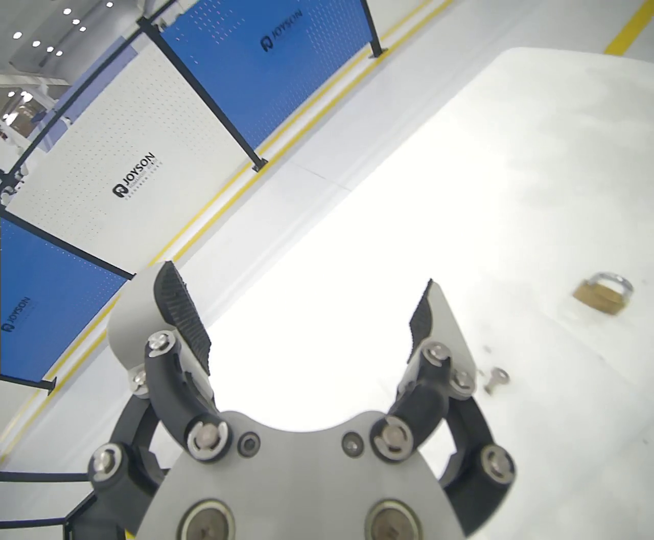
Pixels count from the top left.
<question>Give the depth of the small silver key relative to the camera.</question>
<answer>The camera is 0.3 meters from the small silver key.</answer>
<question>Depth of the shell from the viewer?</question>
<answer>I can't find the shell in this picture.</answer>
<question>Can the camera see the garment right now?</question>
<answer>no</answer>
<question>Calculate the distance from the spot at (391, 79) to the spot at (187, 99).</question>
<answer>Straight line: 1.5 meters.</answer>
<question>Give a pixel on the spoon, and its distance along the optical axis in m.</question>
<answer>I'd need a view that shows the spoon, and this one doesn't.</answer>
<question>Please report the distance between the lens and the spot at (67, 392).</question>
<answer>2.1 meters from the camera.</answer>
